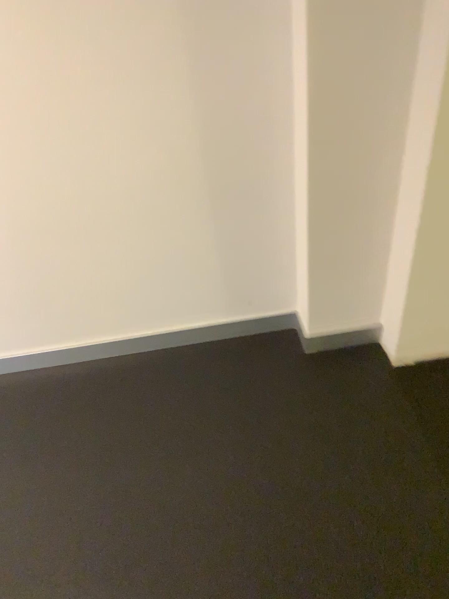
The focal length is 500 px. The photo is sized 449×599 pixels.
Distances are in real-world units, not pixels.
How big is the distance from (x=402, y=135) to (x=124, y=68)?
2.26ft

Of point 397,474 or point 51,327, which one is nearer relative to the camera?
point 397,474

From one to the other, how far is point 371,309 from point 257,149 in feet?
2.14

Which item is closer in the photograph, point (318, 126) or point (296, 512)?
point (318, 126)

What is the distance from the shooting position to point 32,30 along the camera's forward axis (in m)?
1.10

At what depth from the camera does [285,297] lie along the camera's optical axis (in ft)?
5.64

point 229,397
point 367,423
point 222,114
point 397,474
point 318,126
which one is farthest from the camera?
point 229,397

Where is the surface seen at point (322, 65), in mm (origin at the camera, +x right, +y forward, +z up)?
(214, 1093, 512)

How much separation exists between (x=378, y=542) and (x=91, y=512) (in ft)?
2.55

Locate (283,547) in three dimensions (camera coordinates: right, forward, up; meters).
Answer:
(0.15, 1.27, -0.64)

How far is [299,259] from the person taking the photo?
5.18 feet

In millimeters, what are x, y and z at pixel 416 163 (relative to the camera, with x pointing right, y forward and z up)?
(462, 1201, 324)

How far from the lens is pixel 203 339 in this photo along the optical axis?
1797mm

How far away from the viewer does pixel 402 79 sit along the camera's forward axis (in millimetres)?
1132

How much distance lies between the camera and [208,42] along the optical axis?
1148mm

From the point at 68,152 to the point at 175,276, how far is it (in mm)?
508

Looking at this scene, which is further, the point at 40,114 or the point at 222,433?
the point at 222,433

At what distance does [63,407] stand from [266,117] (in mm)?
1130

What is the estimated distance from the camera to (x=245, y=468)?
144cm

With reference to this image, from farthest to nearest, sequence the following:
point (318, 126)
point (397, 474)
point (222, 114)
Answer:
point (397, 474) > point (222, 114) > point (318, 126)

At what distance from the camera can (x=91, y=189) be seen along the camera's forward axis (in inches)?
54.1

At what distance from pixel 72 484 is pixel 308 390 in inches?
30.6

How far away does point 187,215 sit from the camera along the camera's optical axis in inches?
57.6
